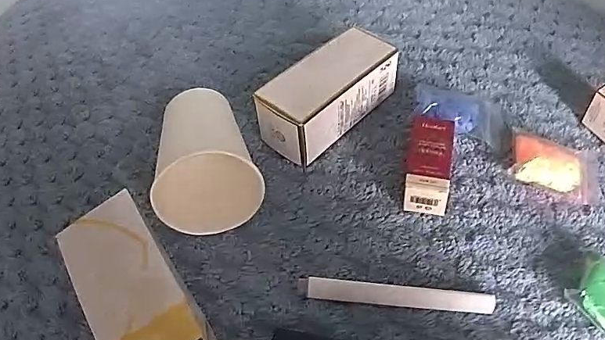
Question: Distance of the white carton at column 325, row 96 relative to the paper cup at column 204, row 170? A rough figure will do.
Answer: Roughly 94mm.

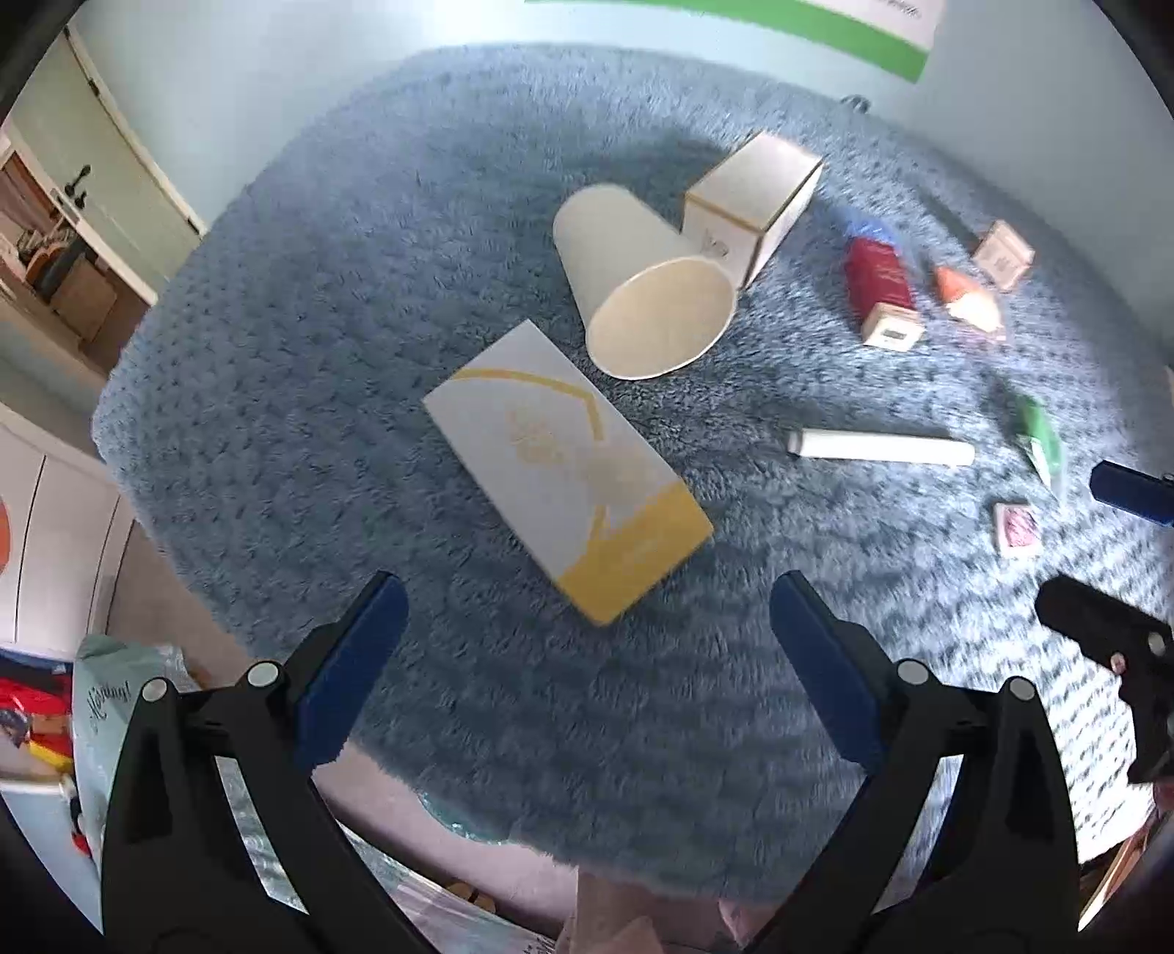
Question: Distance of the rug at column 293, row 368 relative to the tipped cup at column 646, row 287? A rough figure will do.
Answer: Roughly 211mm.

